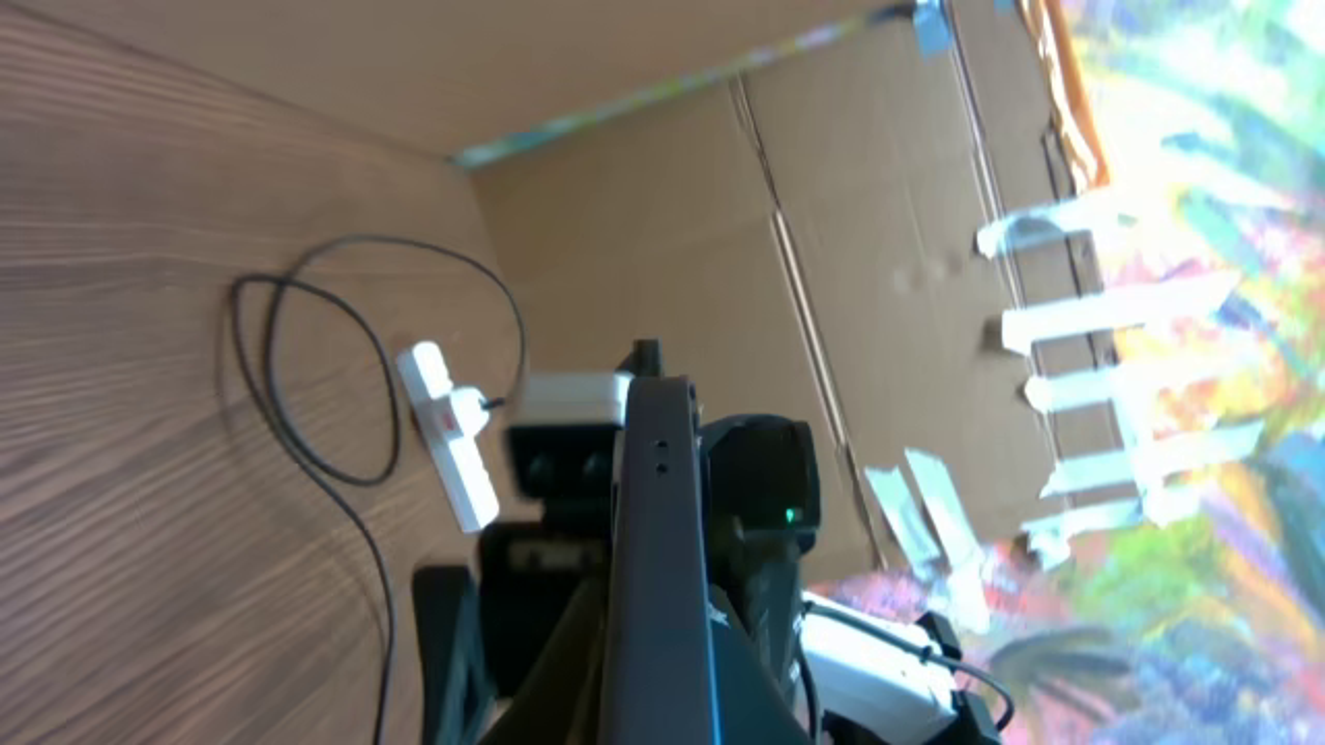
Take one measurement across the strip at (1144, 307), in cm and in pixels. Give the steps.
Actual size ≈ 32.5 cm
Edge pixels: (1003, 335), (1231, 291)
Size in pixels = sqrt((1231 - 1003)^2 + (335 - 291)^2) = 232 px
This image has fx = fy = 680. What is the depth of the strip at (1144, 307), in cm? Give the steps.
Distance from the camera = focal length * actual size / size in pixels = 680 * 32.5 / 232 = 95.3 cm
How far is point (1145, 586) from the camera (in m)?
1.065
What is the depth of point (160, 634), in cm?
36.8
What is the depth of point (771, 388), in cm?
106.0
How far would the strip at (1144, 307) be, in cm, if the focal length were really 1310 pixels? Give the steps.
Distance from the camera = focal length * actual size / size in pixels = 1310 * 32.5 / 232 = 183.5 cm
